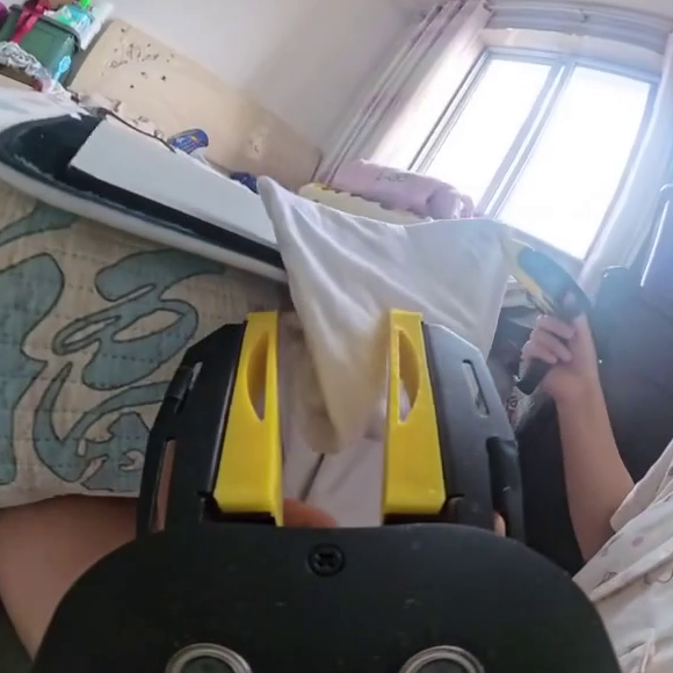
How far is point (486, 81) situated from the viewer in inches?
88.50

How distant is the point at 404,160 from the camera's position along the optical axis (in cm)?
247.1

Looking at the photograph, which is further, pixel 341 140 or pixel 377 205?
pixel 341 140

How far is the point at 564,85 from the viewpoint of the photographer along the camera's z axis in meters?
1.752

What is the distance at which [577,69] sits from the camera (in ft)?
5.510

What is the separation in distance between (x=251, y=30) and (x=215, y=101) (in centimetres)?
71.4

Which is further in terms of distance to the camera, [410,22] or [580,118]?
[410,22]

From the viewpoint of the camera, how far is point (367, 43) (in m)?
2.387

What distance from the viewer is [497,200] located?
2.098 m

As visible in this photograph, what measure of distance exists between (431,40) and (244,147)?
2009 millimetres

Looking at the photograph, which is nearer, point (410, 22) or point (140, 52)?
point (140, 52)

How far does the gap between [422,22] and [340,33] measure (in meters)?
0.858

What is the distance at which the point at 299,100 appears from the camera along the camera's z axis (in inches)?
97.35

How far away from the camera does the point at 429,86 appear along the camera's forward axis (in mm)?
2142

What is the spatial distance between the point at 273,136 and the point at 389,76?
1235mm

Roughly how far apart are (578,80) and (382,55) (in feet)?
6.345

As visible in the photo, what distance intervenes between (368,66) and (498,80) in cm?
129.5

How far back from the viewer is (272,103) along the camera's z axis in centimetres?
236.8

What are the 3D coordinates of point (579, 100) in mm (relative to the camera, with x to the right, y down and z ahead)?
(1953, -1815, 1701)

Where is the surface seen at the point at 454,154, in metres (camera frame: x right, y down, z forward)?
(1.017, -1.532, 2.406)

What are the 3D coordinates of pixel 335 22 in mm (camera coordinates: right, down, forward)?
(-6, -2881, 2130)
